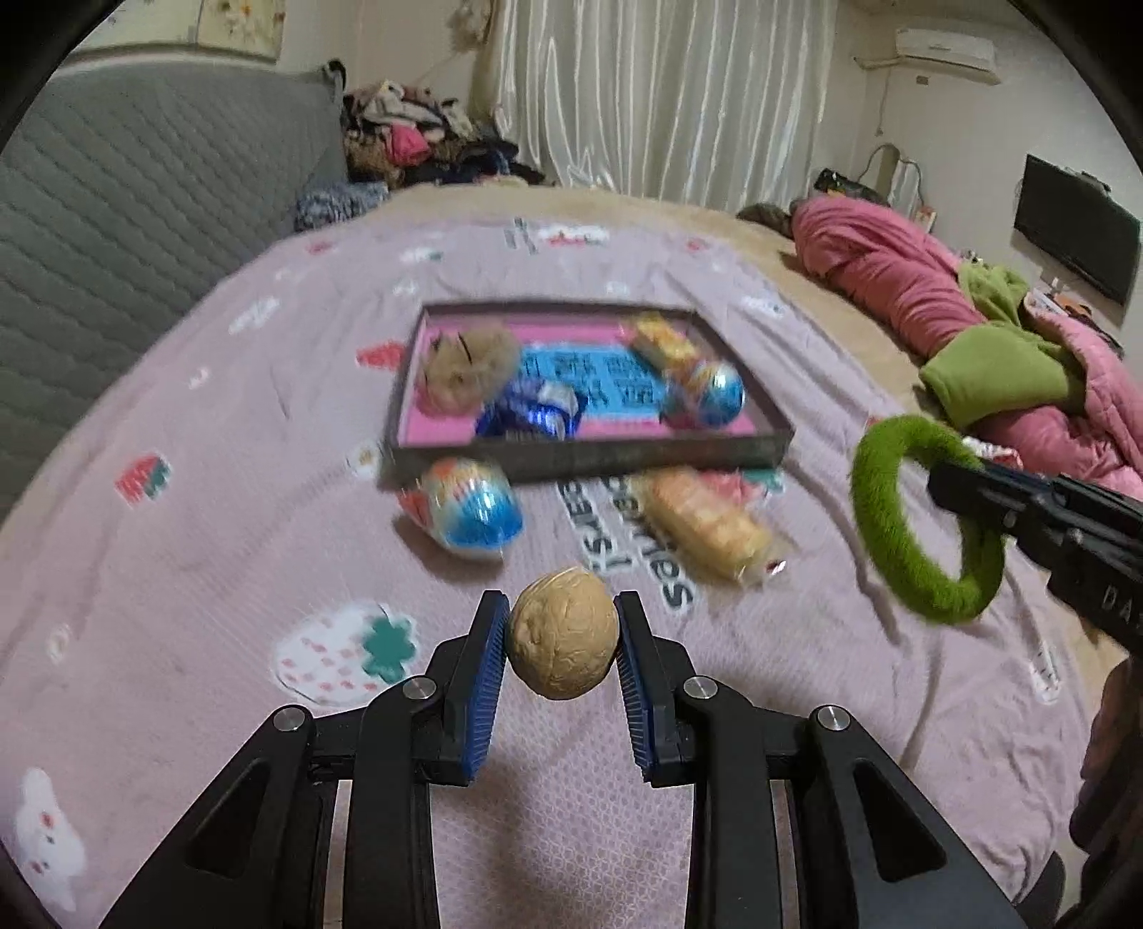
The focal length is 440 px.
### Which piece, right or left, would the brown fuzzy toy land in if the picture were sliced top to bottom at a point between the blue foil ball and the brown fuzzy toy?
Left.

### If a divider were set up midway between the blue wrapper and the blue foil ball, which compartment would the blue foil ball end up in, from the camera's view: right or left?
Right.

### Shove the packaged yellow cake away from the brown fuzzy toy: does it go right or left in this picture?
Right.

### First claim: the tan walnut is closer to the camera than the blue wrapper. Second claim: the blue wrapper is closer to the camera than the tan walnut. Which should be accepted, the first claim or the second claim?
The first claim.

